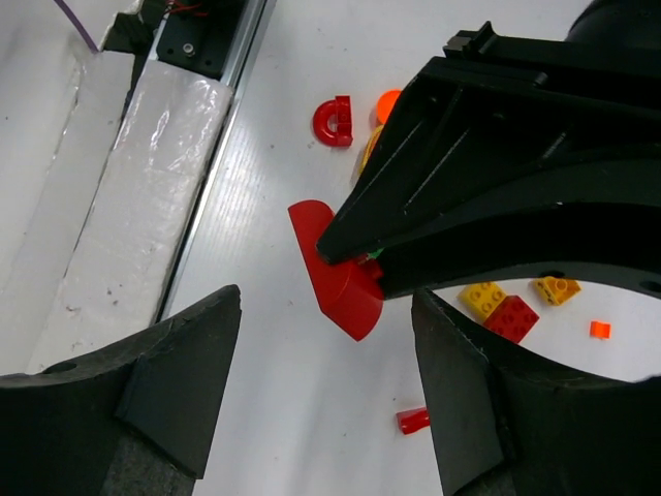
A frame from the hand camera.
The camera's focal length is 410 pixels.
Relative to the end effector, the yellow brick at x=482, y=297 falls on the right.
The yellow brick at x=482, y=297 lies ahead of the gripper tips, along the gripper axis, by 0.14 metres.
